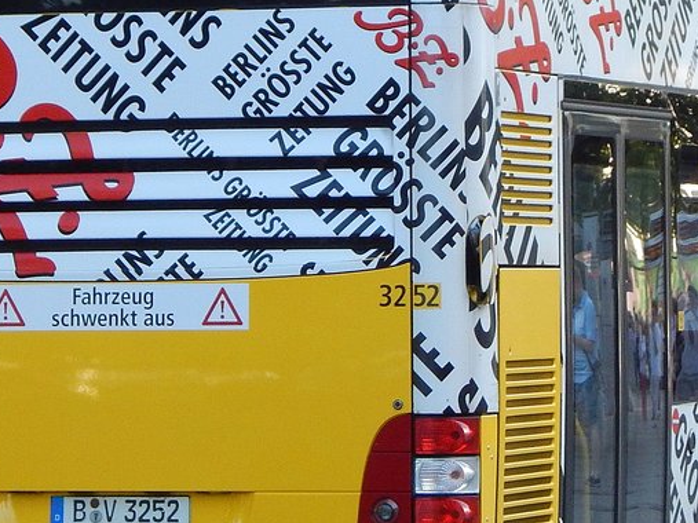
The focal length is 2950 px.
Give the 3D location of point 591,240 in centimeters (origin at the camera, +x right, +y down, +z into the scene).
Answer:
(88, -8, 1063)

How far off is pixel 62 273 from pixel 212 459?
824 millimetres

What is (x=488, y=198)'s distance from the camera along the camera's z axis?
9754 millimetres

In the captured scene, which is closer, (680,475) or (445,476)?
(445,476)

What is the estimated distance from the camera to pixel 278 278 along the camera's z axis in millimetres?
9824

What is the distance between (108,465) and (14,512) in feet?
1.25

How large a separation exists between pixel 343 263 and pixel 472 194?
0.49 metres

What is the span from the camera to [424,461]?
31.7 ft

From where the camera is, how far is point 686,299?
11.5 meters

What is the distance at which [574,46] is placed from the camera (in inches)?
413

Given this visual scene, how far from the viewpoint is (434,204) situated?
9.68 m

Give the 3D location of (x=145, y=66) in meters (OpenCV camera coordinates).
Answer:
(-0.69, -0.66, 10.01)

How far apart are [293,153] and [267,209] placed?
0.68 feet

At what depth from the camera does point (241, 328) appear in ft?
32.3

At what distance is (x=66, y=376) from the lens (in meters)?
10.0

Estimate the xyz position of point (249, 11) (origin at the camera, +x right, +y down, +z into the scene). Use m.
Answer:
(-0.33, -0.84, 9.92)

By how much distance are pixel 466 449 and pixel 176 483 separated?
3.28 feet

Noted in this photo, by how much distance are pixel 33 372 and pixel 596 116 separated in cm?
225

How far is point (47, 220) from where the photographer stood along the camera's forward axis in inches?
397
